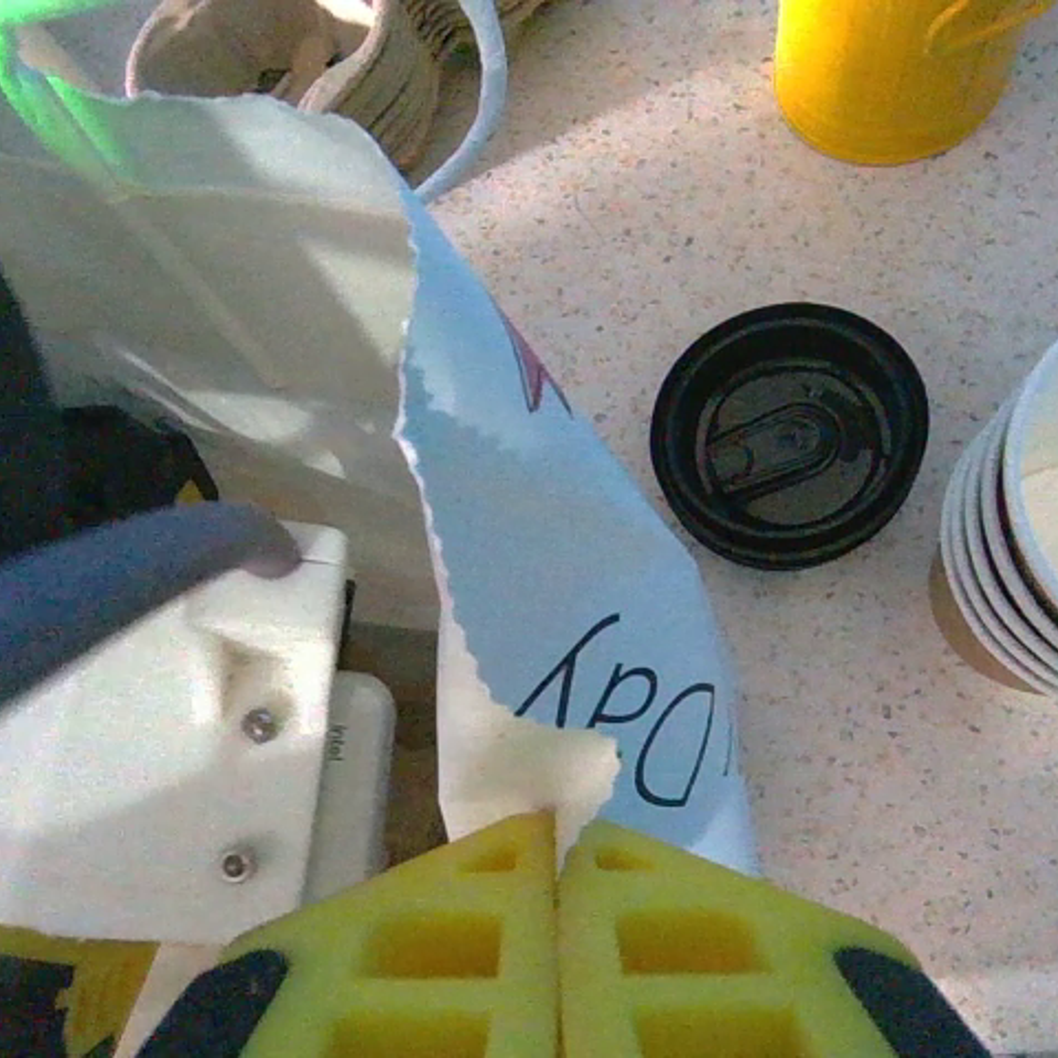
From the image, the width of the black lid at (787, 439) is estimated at 89 mm.
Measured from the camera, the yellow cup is 306 mm away.
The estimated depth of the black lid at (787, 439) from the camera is 302 mm.
